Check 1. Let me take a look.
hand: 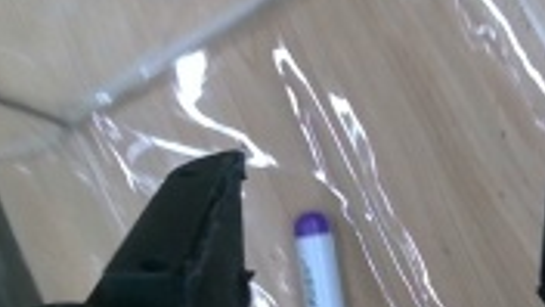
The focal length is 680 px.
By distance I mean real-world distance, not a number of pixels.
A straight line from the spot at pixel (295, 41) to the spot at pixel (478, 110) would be 81 mm long.
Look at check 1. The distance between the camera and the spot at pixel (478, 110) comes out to 268 mm.
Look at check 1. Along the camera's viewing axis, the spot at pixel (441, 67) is 273 mm out.
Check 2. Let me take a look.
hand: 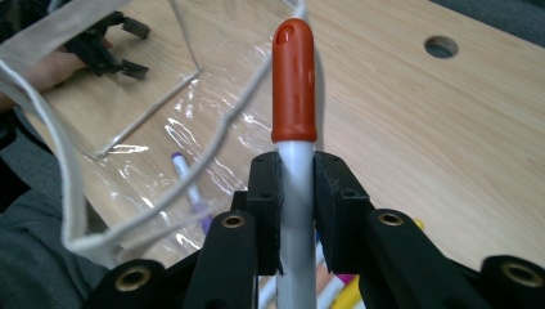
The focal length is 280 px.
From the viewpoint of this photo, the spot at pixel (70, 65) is 431 mm away.
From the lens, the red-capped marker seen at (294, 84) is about 107 mm away.
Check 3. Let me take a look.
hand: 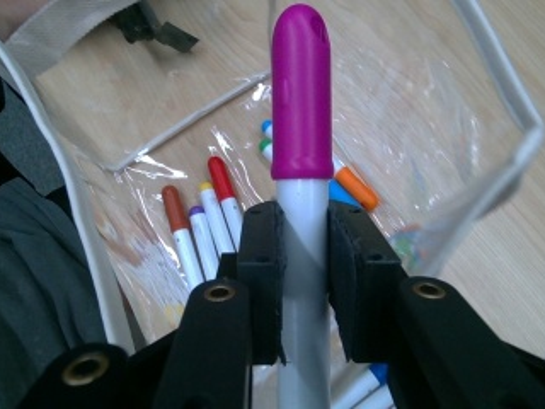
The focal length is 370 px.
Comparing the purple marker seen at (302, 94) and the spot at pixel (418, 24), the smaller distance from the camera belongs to the purple marker seen at (302, 94).
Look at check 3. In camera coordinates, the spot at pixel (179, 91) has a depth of 392 mm.
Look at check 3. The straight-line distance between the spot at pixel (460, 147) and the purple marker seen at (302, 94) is 313 mm.
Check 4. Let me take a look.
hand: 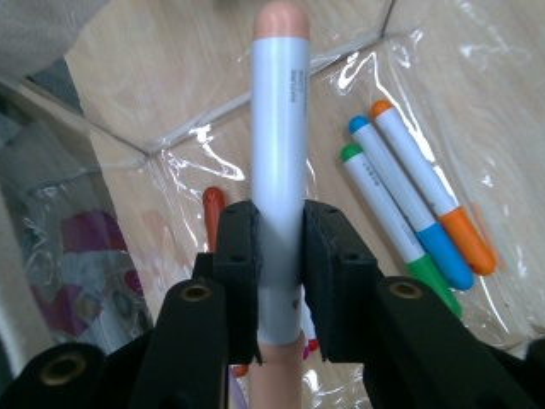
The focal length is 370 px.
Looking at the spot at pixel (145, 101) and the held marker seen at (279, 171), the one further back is the spot at pixel (145, 101).
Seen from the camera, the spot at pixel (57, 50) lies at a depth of 129 mm.
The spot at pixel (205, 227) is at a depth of 275 mm.
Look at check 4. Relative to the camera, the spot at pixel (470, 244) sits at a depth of 246 mm.
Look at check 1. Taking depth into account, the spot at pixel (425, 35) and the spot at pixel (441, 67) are 15 mm apart.
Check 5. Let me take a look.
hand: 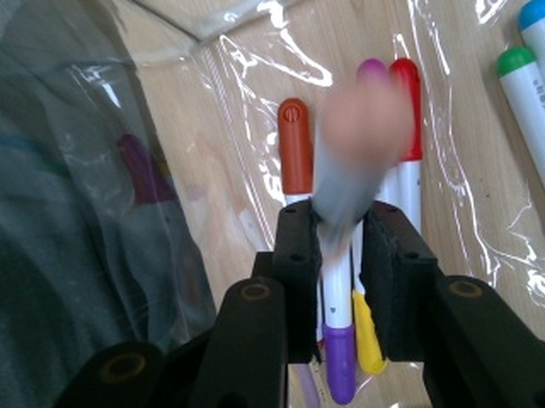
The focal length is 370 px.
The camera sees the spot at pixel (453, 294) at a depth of 68 mm.
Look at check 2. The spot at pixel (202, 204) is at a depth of 344 mm.
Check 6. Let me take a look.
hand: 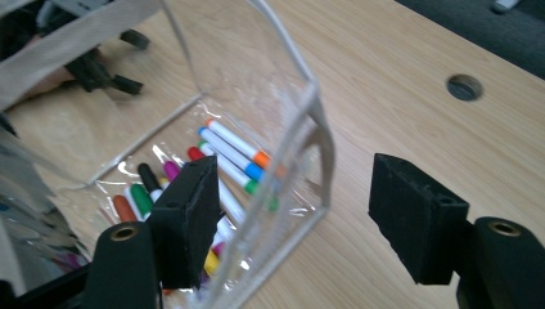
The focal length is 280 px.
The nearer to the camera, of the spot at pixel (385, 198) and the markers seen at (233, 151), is the spot at pixel (385, 198).
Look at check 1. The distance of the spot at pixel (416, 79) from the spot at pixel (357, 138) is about 34 mm.
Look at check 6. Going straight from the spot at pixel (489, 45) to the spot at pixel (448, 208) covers 1544 mm.
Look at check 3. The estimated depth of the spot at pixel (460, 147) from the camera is 360 mm.
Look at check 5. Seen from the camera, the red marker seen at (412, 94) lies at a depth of 163 mm.
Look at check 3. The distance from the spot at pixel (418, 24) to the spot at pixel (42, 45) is 366 mm.
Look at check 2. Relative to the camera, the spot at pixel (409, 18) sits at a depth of 462 mm.
